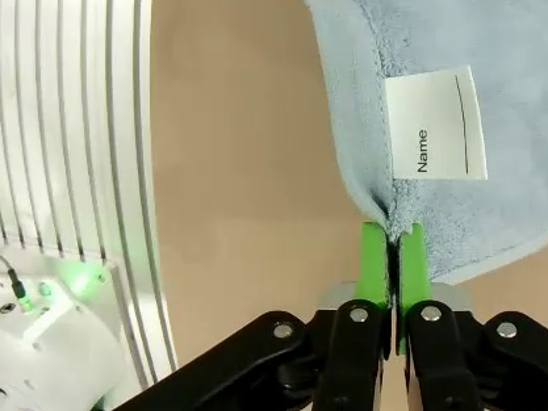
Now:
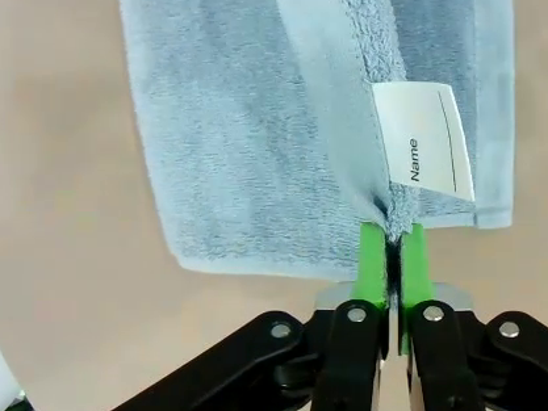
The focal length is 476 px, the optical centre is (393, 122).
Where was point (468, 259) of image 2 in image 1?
out of view
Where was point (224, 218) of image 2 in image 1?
out of view
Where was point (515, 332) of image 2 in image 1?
on the gripper
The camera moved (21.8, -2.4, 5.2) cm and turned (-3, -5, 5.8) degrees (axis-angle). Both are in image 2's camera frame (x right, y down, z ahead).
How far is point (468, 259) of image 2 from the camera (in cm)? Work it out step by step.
Same point in image 1: out of view, so can't triangulate
Depth ≈ 23.3 cm
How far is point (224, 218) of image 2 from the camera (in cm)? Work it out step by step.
Same point in image 1: out of view, so can't triangulate
Depth ≈ 21.2 cm
